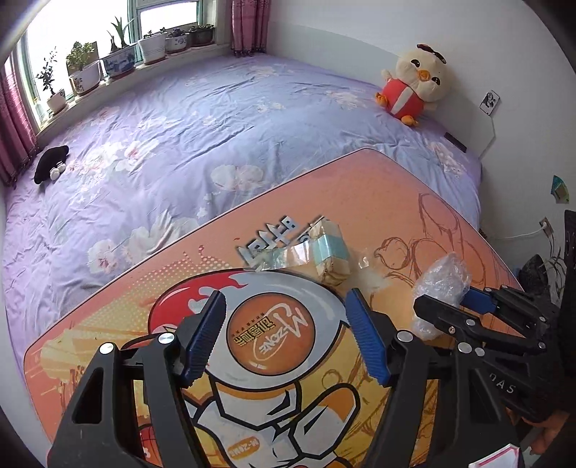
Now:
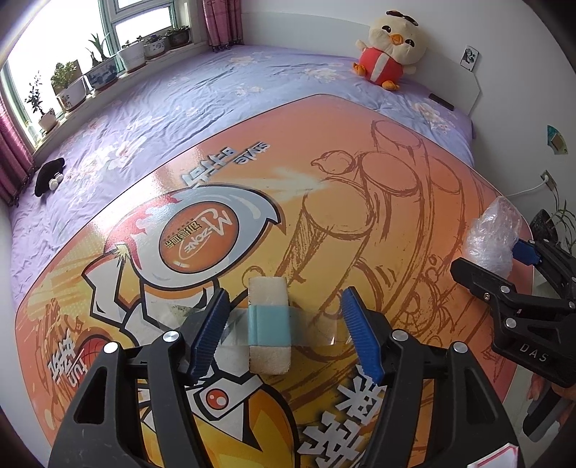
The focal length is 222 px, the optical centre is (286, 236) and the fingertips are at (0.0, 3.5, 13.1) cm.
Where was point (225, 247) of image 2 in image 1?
[303, 351]
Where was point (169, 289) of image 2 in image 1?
[248, 390]
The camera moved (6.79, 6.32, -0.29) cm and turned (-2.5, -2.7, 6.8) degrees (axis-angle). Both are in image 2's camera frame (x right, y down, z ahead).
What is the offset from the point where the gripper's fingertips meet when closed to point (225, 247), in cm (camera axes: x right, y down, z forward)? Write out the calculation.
In image 1: (303, 351)
Lens distortion: large, but it has little effect on this depth
With the camera's turn undone = (303, 351) rotated by (2.5, 2.7, -6.8) degrees = (326, 336)
Parallax in x = 326 − 225 = 101 px
Pixels from centre = 326 − 286 = 40 px
Depth = (focal length × move right − pixels from centre × move ahead) / parallax = (222 × 6.79 − 40 × (-0.29)) / 101 = (1507.38 − (-11.6)) / 101 = 1518.98 / 101 = 15.0 cm
Right of the camera ≈ -4.3 cm
Down from the camera ≈ 0.8 cm
From the fingertips = (right, down, depth) − fingertips = (-4.3, 0.8, 15.0) − (0.0, 3.5, 13.1) = (-4.3, -2.7, 1.9) cm
Between the fingers? no
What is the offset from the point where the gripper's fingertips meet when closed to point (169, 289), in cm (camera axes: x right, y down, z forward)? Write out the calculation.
In image 1: (248, 390)
Lens distortion: too large to triangulate
Estimated depth ≈ 12.6 cm
Right of the camera ≈ -7.6 cm
Down from the camera ≈ 3.5 cm
From the fingertips = (right, down, depth) − fingertips = (-7.6, 3.5, 12.6) − (0.0, 3.5, 13.1) = (-7.6, 0.0, -0.5) cm
Between the fingers? no
